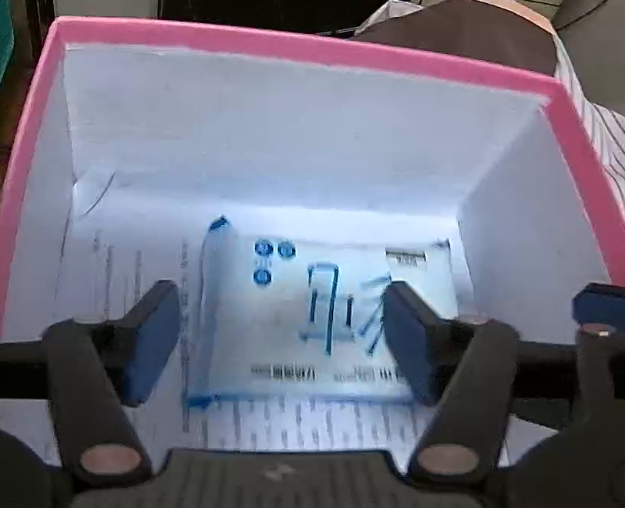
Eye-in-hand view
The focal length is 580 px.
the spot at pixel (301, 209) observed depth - 28.4 cm
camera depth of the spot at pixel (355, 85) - 21.2 cm
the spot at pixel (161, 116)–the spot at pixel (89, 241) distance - 7.1 cm
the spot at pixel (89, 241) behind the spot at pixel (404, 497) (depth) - 18.8 cm
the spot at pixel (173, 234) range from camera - 26.0 cm
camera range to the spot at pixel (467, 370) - 9.0 cm
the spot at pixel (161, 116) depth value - 21.7 cm
